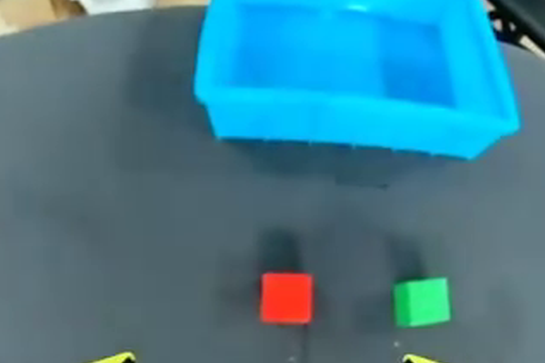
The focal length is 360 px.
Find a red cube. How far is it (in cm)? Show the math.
Location: (284, 298)
Edge pixels: (260, 299), (313, 299)
Size in the image = 313 − 260 = 53 px
Real size ≈ 3.4 cm
Depth = focal length × real size / size in the image = 360 × 3.4 / 53 = 23.1 cm
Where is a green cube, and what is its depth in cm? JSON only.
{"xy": [423, 301], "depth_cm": 22.6}
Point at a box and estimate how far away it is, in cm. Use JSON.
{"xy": [355, 124], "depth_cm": 24.1}
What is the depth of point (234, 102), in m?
0.214
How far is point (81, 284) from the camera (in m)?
0.250
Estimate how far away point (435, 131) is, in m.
0.236
